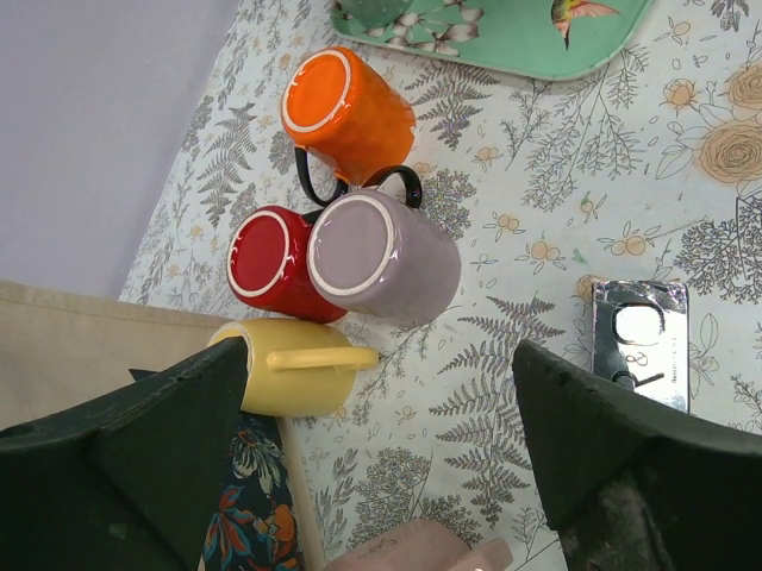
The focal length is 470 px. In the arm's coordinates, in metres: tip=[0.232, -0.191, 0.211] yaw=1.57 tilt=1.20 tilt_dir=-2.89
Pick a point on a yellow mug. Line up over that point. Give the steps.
Yellow mug: at (303, 363)
Where the gripper would land: (538, 384)
Offset right in the image ~ -0.143 m
Offset up in the image ~ 0.014 m
Image right, in the arm's axes = (cos(yaw), sin(yaw)) = (cos(1.57), sin(1.57)) = (0.001, 1.000)
Image up, in the arm's axes = (-sin(yaw), cos(yaw)) = (-1.000, 0.001)
Move = offset right * image right + offset up * image up = -0.143 * (0.001, 1.000) + 0.014 * (-1.000, 0.001) = (-0.014, -0.143) m
New position = tip + move = (0.232, -0.191) + (-0.014, -0.143) = (0.218, -0.334) m
Length of the move = sqrt((-0.014)**2 + (-0.143)**2) = 0.144 m
Lined up before the move (within 0.02 m)? 0.144 >= 0.02, so no
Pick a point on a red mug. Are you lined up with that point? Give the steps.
Red mug: at (268, 276)
Where the gripper would land: (538, 384)
Offset right in the image ~ -0.171 m
Offset up in the image ~ 0.079 m
Image right, in the arm's axes = (cos(yaw), sin(yaw)) = (cos(1.57), sin(1.57)) = (0.001, 1.000)
Image up, in the arm's axes = (-sin(yaw), cos(yaw)) = (-1.000, 0.001)
Move = offset right * image right + offset up * image up = -0.171 * (0.001, 1.000) + 0.079 * (-1.000, 0.001) = (-0.079, -0.171) m
New position = tip + move = (0.232, -0.191) + (-0.079, -0.171) = (0.153, -0.362) m
Length of the move = sqrt((-0.079)**2 + (-0.171)**2) = 0.188 m
Lined up (within 0.02 m)? 0.188 >= 0.02, so no
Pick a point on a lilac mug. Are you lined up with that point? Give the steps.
Lilac mug: at (382, 261)
Where the gripper would land: (538, 384)
Offset right in the image ~ -0.070 m
Offset up in the image ~ 0.074 m
Image right, in the arm's axes = (cos(yaw), sin(yaw)) = (cos(1.57), sin(1.57)) = (0.001, 1.000)
Image up, in the arm's axes = (-sin(yaw), cos(yaw)) = (-1.000, 0.001)
Move = offset right * image right + offset up * image up = -0.070 * (0.001, 1.000) + 0.074 * (-1.000, 0.001) = (-0.074, -0.070) m
New position = tip + move = (0.232, -0.191) + (-0.074, -0.070) = (0.158, -0.261) m
Length of the move = sqrt((-0.074)**2 + (-0.070)**2) = 0.102 m
Lined up (within 0.02 m)? 0.102 >= 0.02, so no
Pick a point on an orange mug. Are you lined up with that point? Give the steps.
Orange mug: at (342, 113)
Where the gripper would land: (538, 384)
Offset right in the image ~ -0.106 m
Offset up in the image ~ 0.197 m
Image right, in the arm's axes = (cos(yaw), sin(yaw)) = (cos(1.57), sin(1.57)) = (0.001, 1.000)
Image up, in the arm's axes = (-sin(yaw), cos(yaw)) = (-1.000, 0.001)
Move = offset right * image right + offset up * image up = -0.106 * (0.001, 1.000) + 0.197 * (-1.000, 0.001) = (-0.197, -0.106) m
New position = tip + move = (0.232, -0.191) + (-0.197, -0.106) = (0.035, -0.297) m
Length of the move = sqrt((-0.197)**2 + (-0.106)**2) = 0.224 m
Lined up (within 0.02 m)? 0.224 >= 0.02, so no
